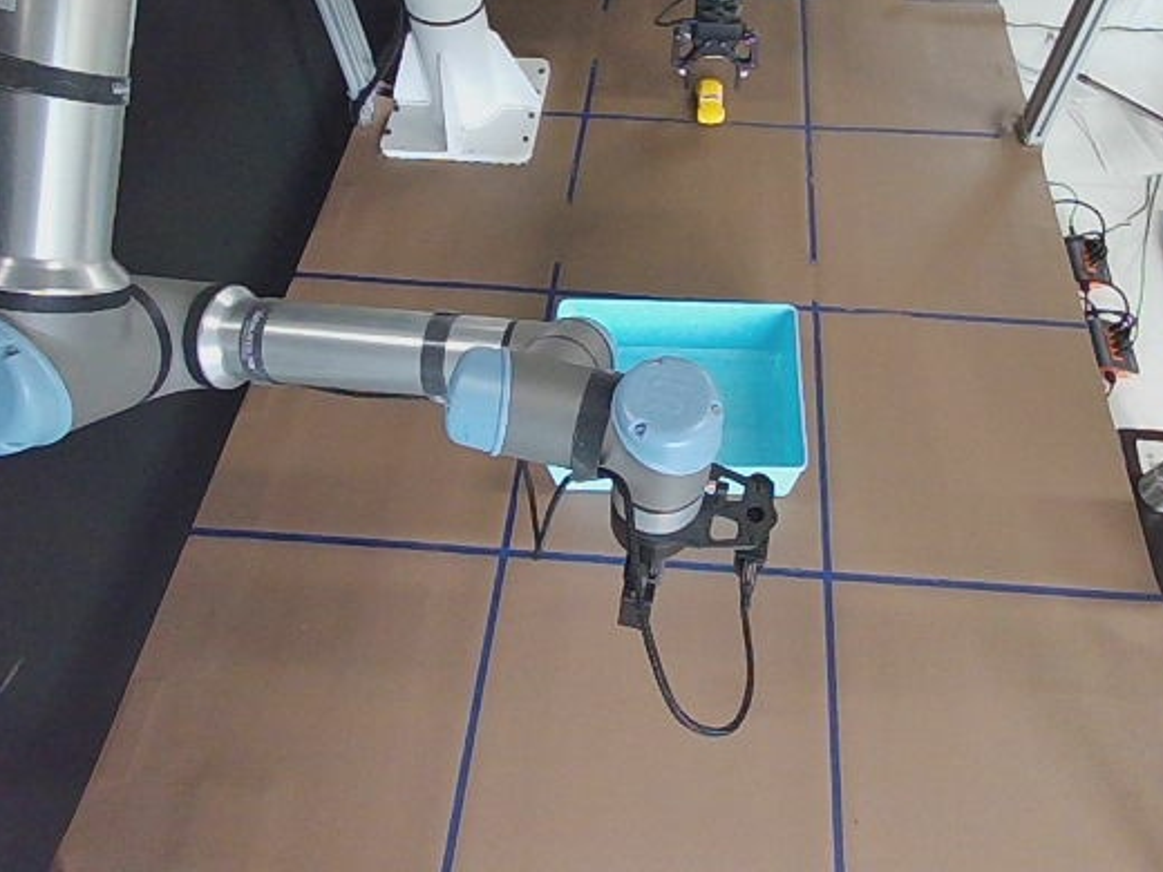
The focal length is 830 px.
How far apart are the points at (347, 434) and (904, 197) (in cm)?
93.8
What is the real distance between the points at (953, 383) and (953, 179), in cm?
40.9
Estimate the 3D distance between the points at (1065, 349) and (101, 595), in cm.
132.8
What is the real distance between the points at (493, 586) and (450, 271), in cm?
50.0
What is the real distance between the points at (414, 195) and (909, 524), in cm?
91.9
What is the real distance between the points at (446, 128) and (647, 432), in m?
1.032
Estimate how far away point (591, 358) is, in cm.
66.4
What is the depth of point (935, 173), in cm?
140.3
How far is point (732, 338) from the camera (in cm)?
118.2
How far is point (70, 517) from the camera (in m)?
0.960
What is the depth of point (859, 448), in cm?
110.6
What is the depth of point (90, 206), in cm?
60.0
